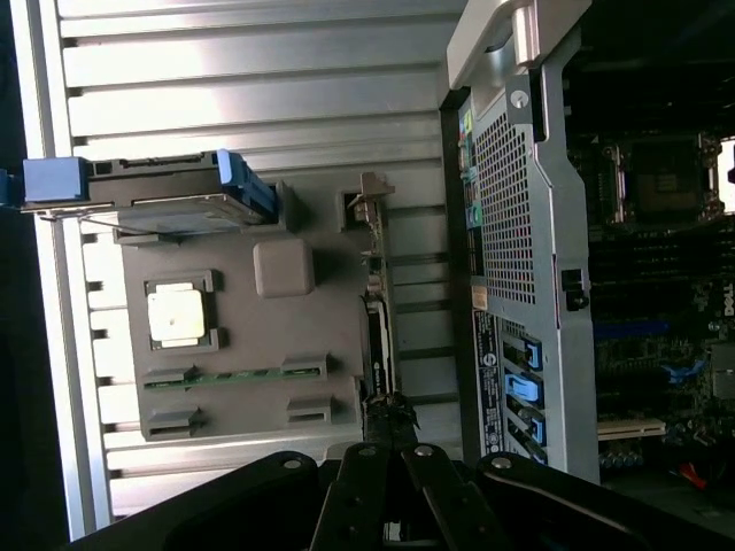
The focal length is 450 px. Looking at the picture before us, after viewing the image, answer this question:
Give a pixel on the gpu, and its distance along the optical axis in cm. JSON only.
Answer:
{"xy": [374, 334], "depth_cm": 29.8}

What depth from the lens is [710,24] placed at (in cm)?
29.4

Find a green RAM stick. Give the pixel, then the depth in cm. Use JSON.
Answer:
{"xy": [241, 374], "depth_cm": 35.9}

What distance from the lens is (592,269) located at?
36.2cm

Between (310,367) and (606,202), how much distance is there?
0.271 m

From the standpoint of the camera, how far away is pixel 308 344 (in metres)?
0.374

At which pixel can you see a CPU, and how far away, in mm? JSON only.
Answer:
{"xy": [176, 316], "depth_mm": 352}

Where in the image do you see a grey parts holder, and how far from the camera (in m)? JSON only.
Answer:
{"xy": [247, 343], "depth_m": 0.371}

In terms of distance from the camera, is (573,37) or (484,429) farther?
(484,429)

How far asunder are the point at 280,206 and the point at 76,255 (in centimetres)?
18.5

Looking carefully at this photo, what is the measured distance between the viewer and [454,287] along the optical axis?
0.367 metres

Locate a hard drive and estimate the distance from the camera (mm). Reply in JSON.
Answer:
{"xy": [173, 194], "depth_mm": 218}

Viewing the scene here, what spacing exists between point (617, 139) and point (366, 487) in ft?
1.218

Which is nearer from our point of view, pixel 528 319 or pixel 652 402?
pixel 528 319

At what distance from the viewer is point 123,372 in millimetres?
374

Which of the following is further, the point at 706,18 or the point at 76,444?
the point at 76,444

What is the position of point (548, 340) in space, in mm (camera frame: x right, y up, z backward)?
(90, -30, -224)

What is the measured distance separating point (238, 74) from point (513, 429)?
0.361 m

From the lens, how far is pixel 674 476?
1.170 ft

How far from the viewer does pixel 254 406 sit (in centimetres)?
37.3

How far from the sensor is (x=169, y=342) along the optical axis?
354 mm

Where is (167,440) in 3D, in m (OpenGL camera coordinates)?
(-0.156, -0.124, -0.350)
